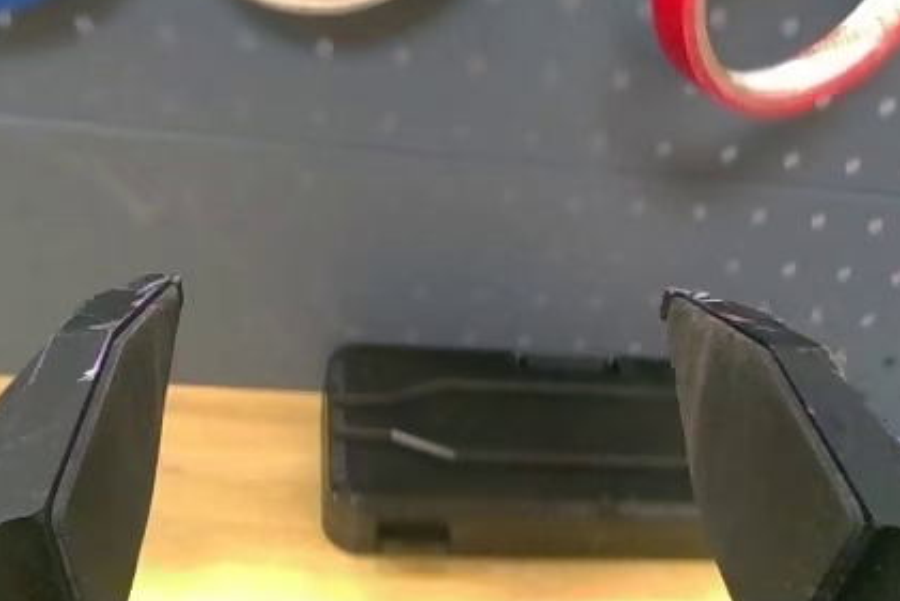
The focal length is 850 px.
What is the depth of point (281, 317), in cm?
34.0
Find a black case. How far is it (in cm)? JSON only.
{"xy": [460, 452], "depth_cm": 31.7}
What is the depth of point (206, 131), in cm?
28.5
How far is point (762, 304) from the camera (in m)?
0.35
